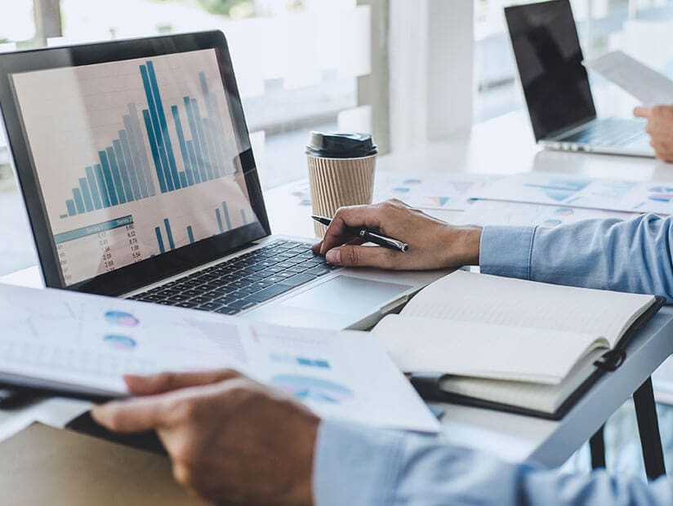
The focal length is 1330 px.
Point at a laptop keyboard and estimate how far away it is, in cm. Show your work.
Position in the image: (242, 280)
Edges: (129, 298), (323, 259)
Size in the image = sqrt((323 - 129)^2 + (298 - 259)^2) = 198 px
True size: about 20.7 cm
Depth = focal length * true size / size in the image = 1330 * 20.7 / 198 = 139.0 cm
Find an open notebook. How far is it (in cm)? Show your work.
Position in the image: (512, 337)
Edges: (382, 339), (657, 310)
Size in the image = sqrt((657 - 382)^2 + (339 - 310)^2) = 277 px
True size: about 25.0 cm
Depth = focal length * true size / size in the image = 1330 * 25.0 / 277 = 120.0 cm
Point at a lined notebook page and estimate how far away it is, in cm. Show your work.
Position in the image: (528, 304)
Edges: (416, 297), (644, 312)
Size in the image = sqrt((644 - 416)^2 + (312 - 297)^2) = 228 px
True size: about 22.1 cm
Depth = focal length * true size / size in the image = 1330 * 22.1 / 228 = 128.9 cm
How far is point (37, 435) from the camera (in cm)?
116.2
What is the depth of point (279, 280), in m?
1.39
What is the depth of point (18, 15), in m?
1.66
